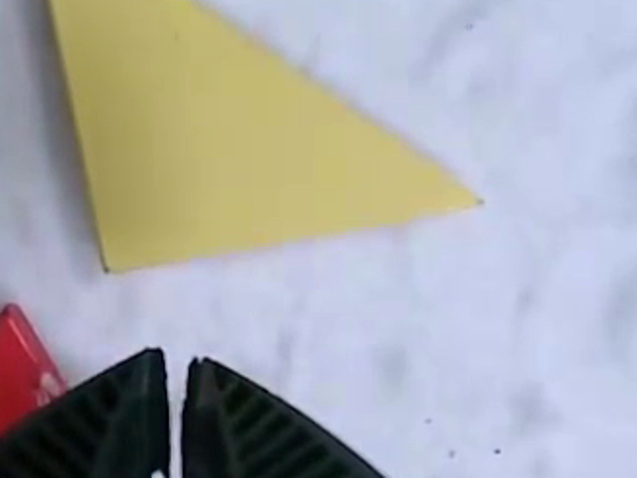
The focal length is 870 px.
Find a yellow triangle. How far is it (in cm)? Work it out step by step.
Pixel: (218, 152)
Edges: (105, 263), (257, 42)
Apparent size = sqrt((257 - 105)**2 + (263 - 42)**2) = 268 px
True size ~ 4.8 cm
Depth = focal length * true size / apparent size = 870 * 4.8 / 268 = 15.6 cm
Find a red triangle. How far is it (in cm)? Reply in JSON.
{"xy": [24, 381], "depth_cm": 16.4}
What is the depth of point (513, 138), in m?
0.16
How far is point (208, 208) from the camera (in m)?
0.16
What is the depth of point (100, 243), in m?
0.16
